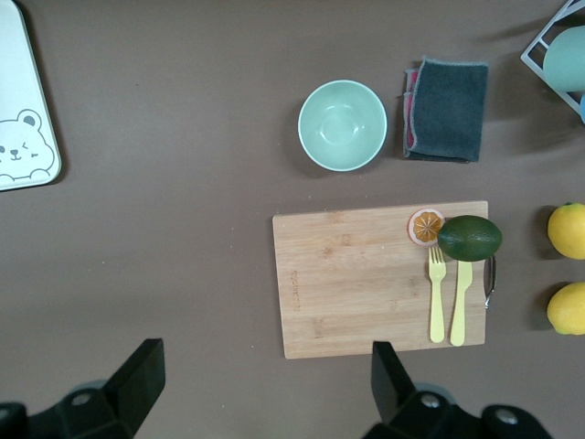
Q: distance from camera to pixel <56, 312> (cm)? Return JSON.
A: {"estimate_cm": 58.0}
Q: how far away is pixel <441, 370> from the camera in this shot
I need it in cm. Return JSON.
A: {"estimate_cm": 59.6}
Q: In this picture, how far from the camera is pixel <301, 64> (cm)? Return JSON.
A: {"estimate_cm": 51.6}
